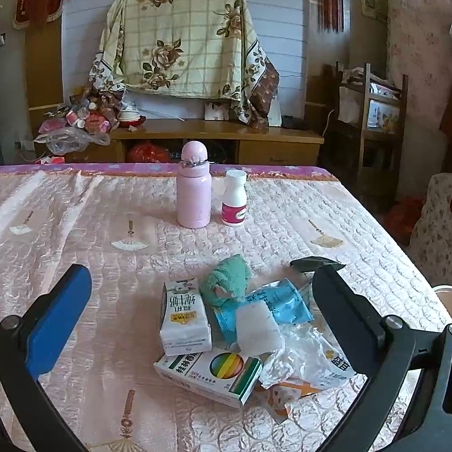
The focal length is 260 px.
Operator: Not the length, the width: how wide is the pink bottle at (194, 181) in mm?
Robot: About 64 millimetres across.
Operator: distance the pink bottle at (194, 181) and the white tissue at (258, 336)
In mm, please.
Robot: Roughly 309 millimetres.
Operator: Please estimate how far the blue wrapper at (281, 298) lies from the pink label at (234, 216). In mm, please.
Robot: About 230 millimetres, straight-line.
Operator: Which one is deeper in the image, the pink label at (234, 216) or the blue wrapper at (281, 298)?
Robot: I'd go with the pink label.
